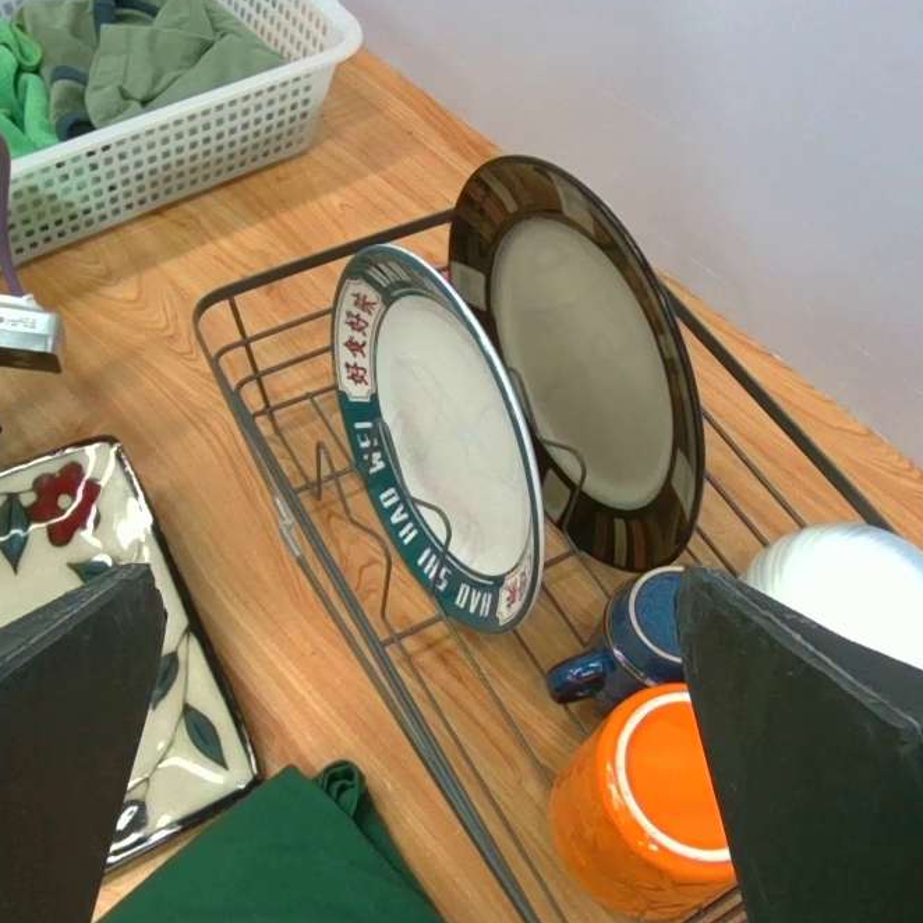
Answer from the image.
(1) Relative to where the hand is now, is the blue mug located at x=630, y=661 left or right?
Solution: That's right.
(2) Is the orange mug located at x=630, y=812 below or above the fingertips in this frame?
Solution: The orange mug located at x=630, y=812 appears below the fingertips in the frame.
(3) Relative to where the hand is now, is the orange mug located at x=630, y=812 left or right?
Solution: That's right.
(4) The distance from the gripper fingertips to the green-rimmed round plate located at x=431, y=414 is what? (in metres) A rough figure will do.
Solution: Around 0.32 metres, I'd say.
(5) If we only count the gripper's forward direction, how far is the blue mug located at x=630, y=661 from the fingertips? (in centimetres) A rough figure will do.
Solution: Looks like 12 centimetres.
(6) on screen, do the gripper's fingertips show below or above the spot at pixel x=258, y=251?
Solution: The gripper's fingertips appear below the spot at pixel x=258, y=251 in the shot.
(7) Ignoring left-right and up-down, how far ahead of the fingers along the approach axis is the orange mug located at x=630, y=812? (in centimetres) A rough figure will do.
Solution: Around 5 centimetres forward.
